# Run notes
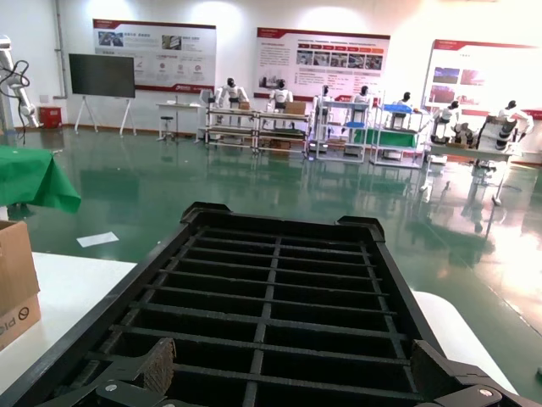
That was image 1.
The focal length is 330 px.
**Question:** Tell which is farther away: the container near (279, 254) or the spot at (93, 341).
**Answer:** the container near (279, 254)

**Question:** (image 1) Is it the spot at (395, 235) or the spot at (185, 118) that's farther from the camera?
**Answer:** the spot at (185, 118)

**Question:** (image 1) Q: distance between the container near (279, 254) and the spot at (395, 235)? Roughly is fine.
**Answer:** about 2.7 m

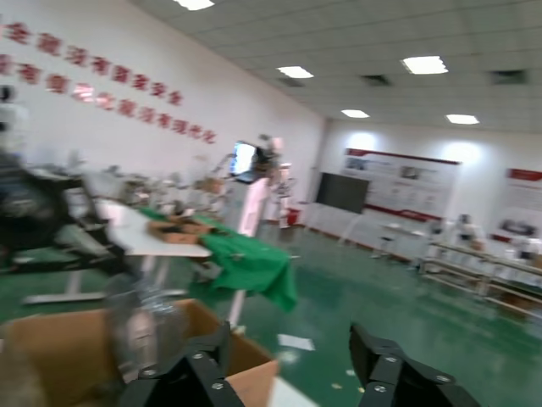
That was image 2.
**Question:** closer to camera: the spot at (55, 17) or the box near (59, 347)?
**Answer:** the box near (59, 347)

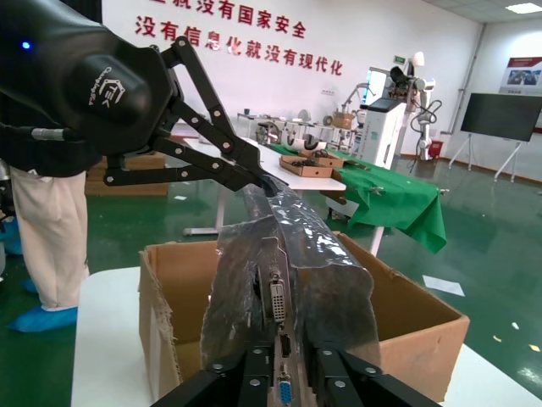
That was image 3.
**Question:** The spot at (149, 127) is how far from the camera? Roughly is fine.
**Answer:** about 0.2 m

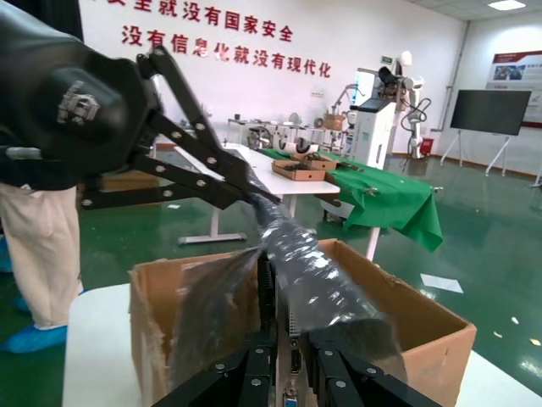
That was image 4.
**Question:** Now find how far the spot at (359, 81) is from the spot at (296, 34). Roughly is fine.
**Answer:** about 1.8 m

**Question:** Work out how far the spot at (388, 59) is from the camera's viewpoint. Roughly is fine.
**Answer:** about 7.2 m

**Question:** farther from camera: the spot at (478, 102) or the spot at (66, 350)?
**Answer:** the spot at (478, 102)

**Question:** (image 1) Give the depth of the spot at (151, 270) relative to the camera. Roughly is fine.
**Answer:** about 0.4 m

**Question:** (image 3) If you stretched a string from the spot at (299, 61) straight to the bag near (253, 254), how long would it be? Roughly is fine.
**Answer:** about 6.4 m

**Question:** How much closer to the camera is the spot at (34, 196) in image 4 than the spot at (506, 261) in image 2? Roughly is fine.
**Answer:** 4.0 m

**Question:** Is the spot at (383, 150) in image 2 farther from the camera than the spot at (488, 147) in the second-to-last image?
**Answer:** yes

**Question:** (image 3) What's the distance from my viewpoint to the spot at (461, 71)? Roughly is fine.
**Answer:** about 7.0 m

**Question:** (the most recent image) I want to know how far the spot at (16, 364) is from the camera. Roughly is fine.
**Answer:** about 1.3 m

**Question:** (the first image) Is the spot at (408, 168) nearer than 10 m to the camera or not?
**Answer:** yes

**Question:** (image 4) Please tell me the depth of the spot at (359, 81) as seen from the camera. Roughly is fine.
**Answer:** about 7.1 m

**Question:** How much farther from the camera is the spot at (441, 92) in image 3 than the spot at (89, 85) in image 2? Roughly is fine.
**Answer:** 1.9 m

